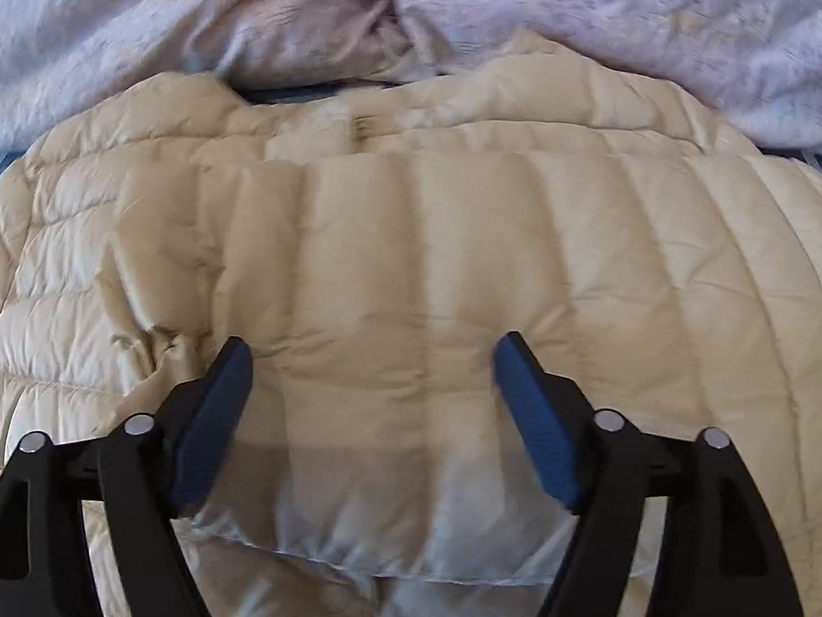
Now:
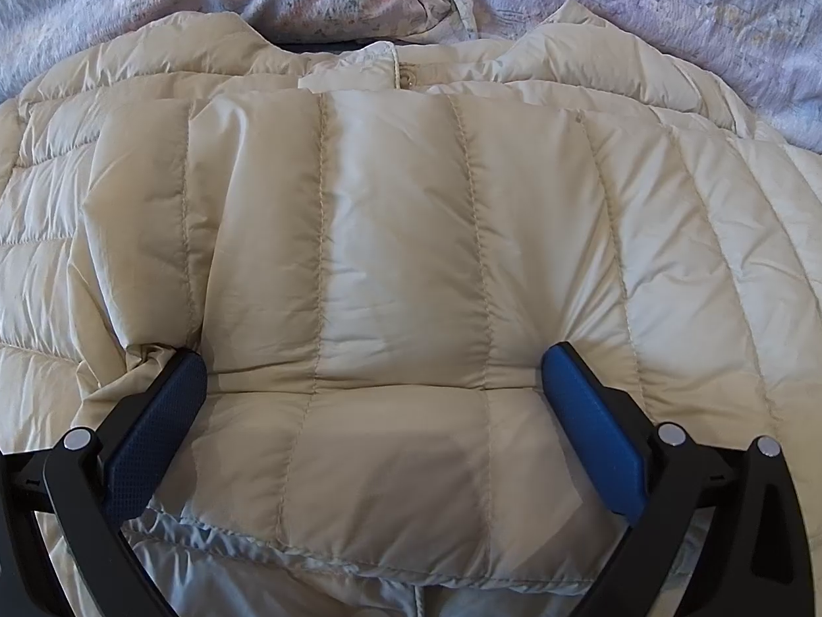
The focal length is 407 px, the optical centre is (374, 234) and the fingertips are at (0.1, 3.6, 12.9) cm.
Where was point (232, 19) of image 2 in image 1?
[205, 81]
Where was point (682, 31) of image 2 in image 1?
[636, 45]
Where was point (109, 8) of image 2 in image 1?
[97, 69]
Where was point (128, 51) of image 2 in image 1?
[117, 118]
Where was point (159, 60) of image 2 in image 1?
[146, 127]
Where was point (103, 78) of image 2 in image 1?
[99, 143]
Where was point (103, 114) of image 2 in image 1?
[104, 179]
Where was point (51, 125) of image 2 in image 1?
[59, 188]
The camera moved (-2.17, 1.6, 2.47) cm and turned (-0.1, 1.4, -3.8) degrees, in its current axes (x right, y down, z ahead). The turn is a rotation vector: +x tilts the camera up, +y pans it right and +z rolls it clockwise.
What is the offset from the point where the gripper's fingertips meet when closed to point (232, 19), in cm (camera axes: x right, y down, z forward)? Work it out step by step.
In image 1: (205, 81)
Lens distortion: too large to triangulate
Estimated depth ≈ 17.5 cm
Right of the camera ≈ -7.2 cm
Down from the camera ≈ -10.8 cm
From the fingertips = (right, down, depth) - fingertips = (-7.2, -10.8, 17.5) - (0.1, 3.6, 12.9) = (-7.3, -14.4, 4.6) cm
Between the fingers? no
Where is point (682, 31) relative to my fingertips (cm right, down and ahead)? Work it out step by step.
In image 1: (636, 45)
Lens distortion: too large to triangulate
Estimated depth ≈ 16.4 cm
Right of the camera ≈ 17.9 cm
Down from the camera ≈ -11.8 cm
From the fingertips = (right, down, depth) - fingertips = (17.9, -11.8, 16.4) - (0.1, 3.6, 12.9) = (17.8, -15.4, 3.5) cm
Between the fingers? no
